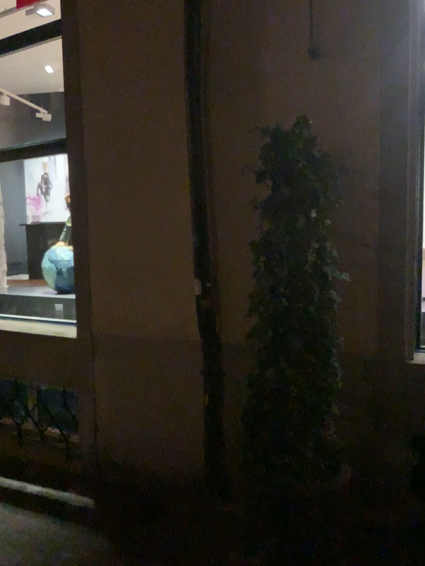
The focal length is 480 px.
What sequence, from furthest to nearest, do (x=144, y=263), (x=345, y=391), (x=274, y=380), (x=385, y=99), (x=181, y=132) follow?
1. (x=144, y=263)
2. (x=181, y=132)
3. (x=345, y=391)
4. (x=385, y=99)
5. (x=274, y=380)

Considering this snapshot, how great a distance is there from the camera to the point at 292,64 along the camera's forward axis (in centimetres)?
260

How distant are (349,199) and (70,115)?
6.34 ft

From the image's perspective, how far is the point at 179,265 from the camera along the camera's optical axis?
2994mm

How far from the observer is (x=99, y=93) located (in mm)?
3094

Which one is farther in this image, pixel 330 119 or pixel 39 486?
pixel 39 486

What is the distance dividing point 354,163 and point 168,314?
143cm

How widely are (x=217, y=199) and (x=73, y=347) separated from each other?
151 cm

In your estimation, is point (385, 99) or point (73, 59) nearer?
point (385, 99)

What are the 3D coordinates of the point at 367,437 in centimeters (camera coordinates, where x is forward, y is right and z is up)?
(263, 86, -89)

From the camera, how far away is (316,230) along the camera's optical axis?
2213 millimetres

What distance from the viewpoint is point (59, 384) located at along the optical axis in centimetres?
355

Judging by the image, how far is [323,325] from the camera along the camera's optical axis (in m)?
2.21

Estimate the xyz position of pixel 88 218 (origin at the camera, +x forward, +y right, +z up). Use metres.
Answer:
(3.23, -0.83, 0.39)

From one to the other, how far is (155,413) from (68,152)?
1.87 m

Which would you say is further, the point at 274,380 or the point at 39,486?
the point at 39,486

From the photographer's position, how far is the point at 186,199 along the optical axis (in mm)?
2916

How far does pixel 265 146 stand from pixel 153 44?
120 cm

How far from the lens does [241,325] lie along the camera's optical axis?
9.37 ft

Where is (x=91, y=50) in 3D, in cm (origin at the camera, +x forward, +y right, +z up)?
(309, -79, 147)

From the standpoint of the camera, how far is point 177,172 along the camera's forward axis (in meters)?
2.93

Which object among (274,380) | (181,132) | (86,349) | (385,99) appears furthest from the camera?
(86,349)

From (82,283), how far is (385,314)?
1981mm
